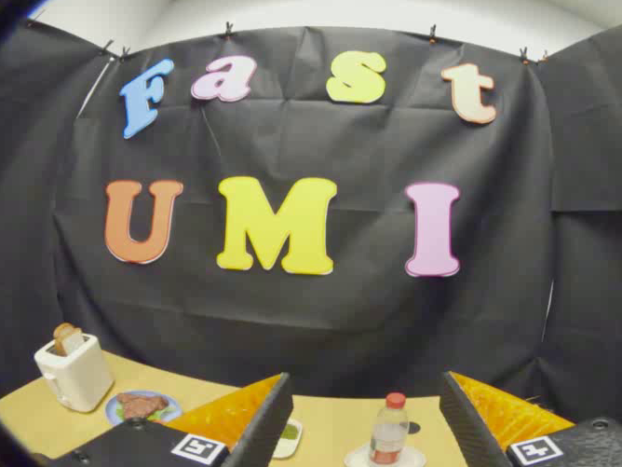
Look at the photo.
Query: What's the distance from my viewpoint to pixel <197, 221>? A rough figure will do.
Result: Around 79 cm.
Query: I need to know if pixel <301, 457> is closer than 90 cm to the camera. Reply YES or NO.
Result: YES.
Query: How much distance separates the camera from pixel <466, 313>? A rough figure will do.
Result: Around 75 cm.
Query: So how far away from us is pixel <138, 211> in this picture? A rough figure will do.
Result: Around 78 cm.
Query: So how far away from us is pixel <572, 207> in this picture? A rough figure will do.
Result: Around 64 cm.
